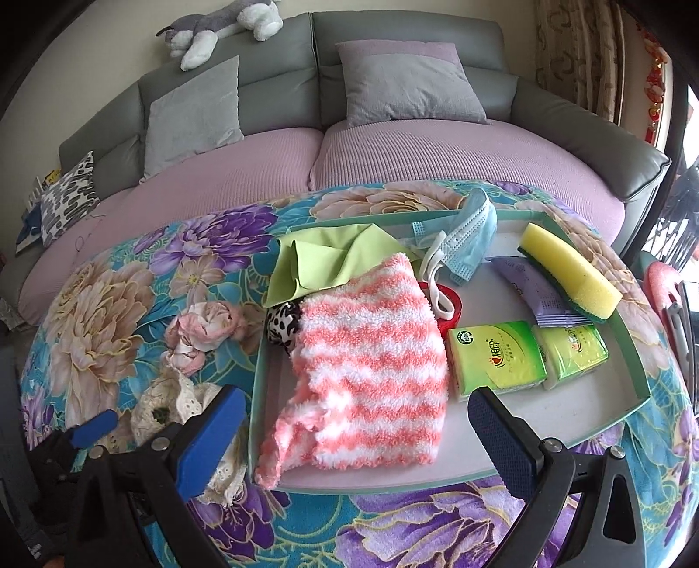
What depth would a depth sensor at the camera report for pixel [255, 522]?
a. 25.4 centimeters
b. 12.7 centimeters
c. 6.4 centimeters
b
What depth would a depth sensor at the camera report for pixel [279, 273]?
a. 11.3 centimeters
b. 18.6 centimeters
b
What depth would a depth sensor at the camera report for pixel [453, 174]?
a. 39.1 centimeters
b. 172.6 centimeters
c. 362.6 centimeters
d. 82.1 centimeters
a
